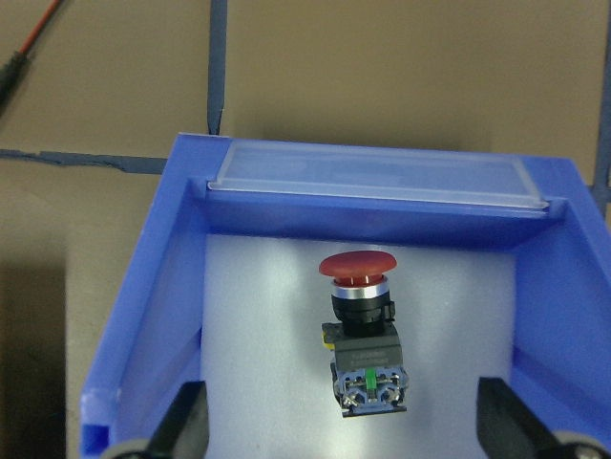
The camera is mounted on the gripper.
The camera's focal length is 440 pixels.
[request] Need depth of point (158, 395) from the camera.
[reply] 17.8 cm.
[request] Need depth of point (20, 109) from the camera.
[reply] 27.0 cm.
[request] Need depth of point (49, 194) from the camera.
[reply] 27.4 cm.
[request] Need depth of point (84, 101) from the camera.
[reply] 27.0 cm.
